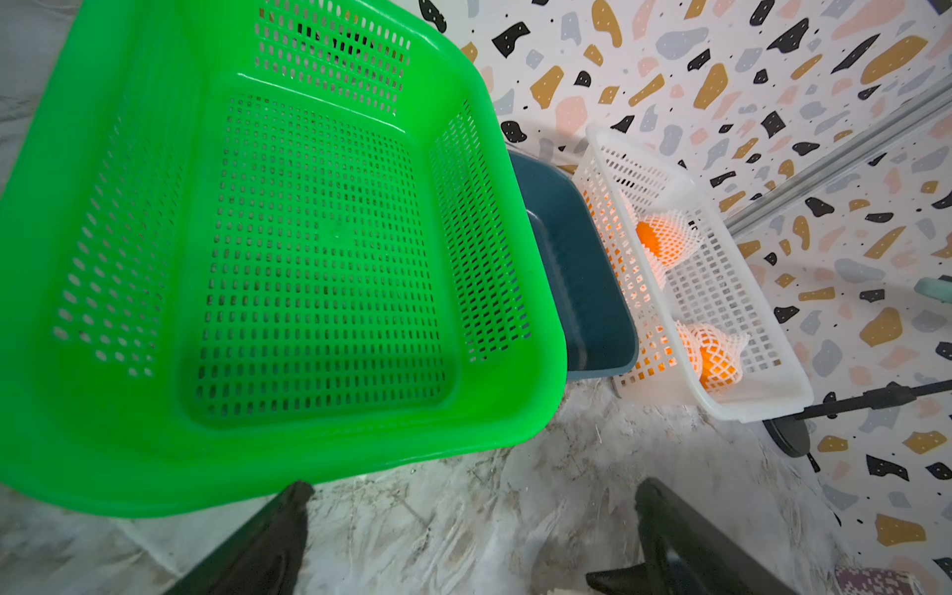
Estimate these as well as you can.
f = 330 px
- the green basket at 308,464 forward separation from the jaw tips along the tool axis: 3.7cm
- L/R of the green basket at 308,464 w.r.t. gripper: left
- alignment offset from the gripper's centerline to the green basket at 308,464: 6.9cm to the left, 3.2cm down
